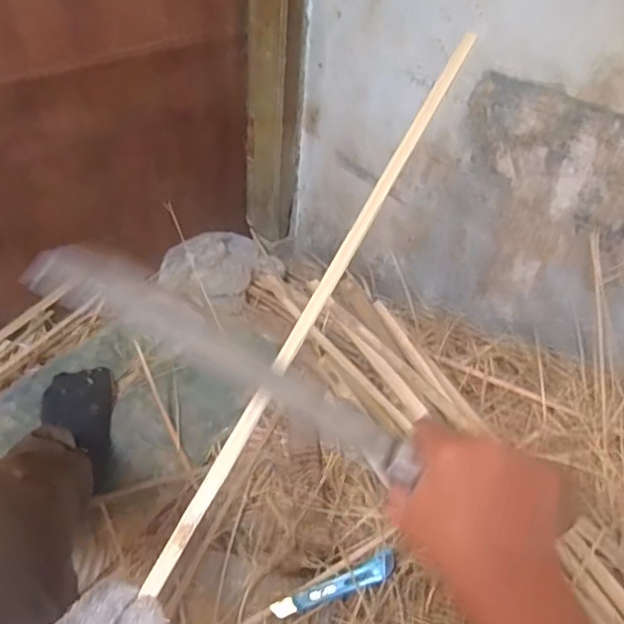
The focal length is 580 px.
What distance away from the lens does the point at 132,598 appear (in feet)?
1.112

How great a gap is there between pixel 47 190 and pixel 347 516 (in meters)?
0.761

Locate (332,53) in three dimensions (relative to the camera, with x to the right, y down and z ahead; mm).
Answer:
(38, -478, 1082)

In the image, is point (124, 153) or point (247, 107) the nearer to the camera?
point (124, 153)

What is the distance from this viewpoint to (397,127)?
1025 mm

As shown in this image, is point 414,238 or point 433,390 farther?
point 414,238

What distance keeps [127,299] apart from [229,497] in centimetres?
50.8

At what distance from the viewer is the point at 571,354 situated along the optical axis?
950 millimetres

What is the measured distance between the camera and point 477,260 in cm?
102.9

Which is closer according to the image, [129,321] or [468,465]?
[468,465]

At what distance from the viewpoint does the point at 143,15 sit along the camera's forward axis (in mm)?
973

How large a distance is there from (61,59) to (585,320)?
3.061 feet

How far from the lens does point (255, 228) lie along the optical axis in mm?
1388

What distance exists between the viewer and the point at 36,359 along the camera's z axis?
3.539ft

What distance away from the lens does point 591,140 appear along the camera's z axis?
800 millimetres

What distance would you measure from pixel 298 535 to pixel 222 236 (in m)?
0.757

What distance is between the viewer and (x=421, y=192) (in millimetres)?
1043

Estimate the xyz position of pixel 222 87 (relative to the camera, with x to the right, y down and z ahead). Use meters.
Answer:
(-0.173, -0.433, 1.128)

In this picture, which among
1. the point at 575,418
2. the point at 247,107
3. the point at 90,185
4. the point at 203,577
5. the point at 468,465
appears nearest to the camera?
the point at 468,465

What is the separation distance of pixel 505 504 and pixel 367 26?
86.9cm

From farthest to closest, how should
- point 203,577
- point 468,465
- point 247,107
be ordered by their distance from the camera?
point 247,107
point 203,577
point 468,465

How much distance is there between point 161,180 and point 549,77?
0.711 meters

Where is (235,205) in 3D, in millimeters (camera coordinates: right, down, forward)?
(-179, -248, 1362)
